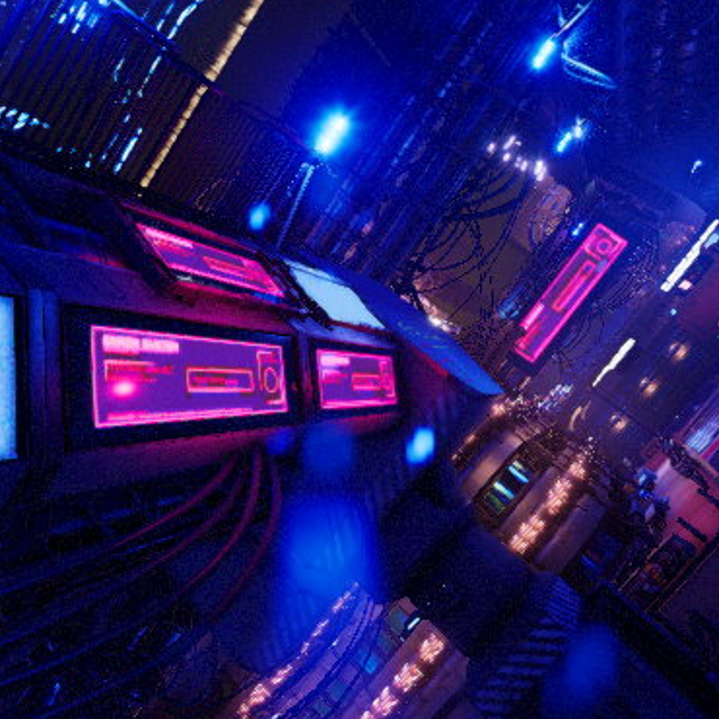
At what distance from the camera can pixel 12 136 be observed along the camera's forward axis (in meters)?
9.11

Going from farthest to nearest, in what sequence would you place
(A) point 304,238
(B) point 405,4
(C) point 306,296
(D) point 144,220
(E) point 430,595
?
1. (A) point 304,238
2. (B) point 405,4
3. (E) point 430,595
4. (C) point 306,296
5. (D) point 144,220

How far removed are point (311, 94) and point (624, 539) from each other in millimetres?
23842

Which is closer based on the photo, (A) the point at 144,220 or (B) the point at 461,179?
(A) the point at 144,220

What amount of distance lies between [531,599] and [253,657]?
789 centimetres

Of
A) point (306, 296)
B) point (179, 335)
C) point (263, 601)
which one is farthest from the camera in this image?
point (263, 601)

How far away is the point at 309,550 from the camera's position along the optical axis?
1529cm

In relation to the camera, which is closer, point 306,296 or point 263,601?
point 306,296

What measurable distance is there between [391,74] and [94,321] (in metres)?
20.7

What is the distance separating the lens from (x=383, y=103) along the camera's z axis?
78.8 feet

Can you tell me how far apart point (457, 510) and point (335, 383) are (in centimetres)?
675

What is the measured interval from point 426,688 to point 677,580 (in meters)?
13.6

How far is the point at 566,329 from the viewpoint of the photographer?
51884 millimetres

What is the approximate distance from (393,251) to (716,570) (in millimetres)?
14948

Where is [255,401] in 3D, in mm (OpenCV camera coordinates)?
(-1450, 549, 8588)

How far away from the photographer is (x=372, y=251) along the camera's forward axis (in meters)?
24.3

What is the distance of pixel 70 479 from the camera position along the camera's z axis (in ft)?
18.7

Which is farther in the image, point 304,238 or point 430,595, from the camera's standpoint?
point 304,238

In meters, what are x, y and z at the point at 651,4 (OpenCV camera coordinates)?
(9.53, -11.64, 20.01)

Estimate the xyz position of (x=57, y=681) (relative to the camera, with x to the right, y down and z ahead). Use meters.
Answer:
(-8.23, 8.65, 17.16)

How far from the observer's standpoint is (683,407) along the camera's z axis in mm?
61988

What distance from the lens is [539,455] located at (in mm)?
31924

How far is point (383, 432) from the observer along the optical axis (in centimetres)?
1466
